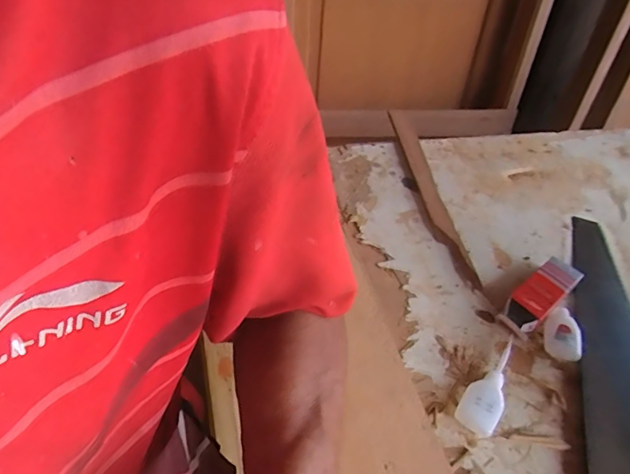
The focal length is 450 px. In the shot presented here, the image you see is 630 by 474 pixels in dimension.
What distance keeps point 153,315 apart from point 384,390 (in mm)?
234

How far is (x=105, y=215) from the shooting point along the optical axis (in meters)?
0.153

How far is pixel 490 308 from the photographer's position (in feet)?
1.674

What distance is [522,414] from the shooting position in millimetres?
429

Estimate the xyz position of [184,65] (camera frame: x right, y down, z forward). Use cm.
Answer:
(-4.0, -5.2, 13.8)

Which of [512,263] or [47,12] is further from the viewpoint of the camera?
[512,263]

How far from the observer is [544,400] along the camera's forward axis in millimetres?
440

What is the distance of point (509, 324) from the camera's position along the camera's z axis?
48.7 cm

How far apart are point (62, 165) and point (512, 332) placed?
470 mm

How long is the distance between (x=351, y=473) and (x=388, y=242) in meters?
0.298

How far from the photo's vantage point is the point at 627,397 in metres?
0.449

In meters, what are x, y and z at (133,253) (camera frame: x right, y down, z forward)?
(-0.068, 0.006, 0.166)

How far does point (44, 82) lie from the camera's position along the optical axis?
122mm

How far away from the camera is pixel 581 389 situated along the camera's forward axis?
451 mm

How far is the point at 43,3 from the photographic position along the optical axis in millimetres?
117

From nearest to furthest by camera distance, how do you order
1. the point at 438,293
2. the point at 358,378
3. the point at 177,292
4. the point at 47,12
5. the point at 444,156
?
the point at 47,12
the point at 177,292
the point at 358,378
the point at 438,293
the point at 444,156

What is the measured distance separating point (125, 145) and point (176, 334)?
121 millimetres

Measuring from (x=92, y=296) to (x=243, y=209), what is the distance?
0.231 ft

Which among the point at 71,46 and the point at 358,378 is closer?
the point at 71,46

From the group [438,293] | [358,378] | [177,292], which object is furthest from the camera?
[438,293]

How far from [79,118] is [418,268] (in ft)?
1.510

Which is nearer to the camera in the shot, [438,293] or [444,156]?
[438,293]

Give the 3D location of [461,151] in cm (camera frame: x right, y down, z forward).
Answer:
(23.6, -13.7, 73.2)
